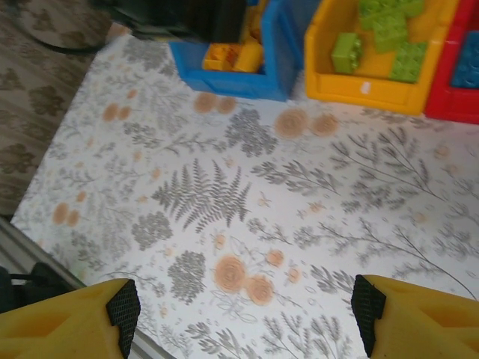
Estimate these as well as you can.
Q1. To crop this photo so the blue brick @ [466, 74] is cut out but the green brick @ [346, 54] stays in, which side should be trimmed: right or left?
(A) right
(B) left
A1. A

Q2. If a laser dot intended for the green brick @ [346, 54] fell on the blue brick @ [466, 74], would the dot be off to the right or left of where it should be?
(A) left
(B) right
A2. B

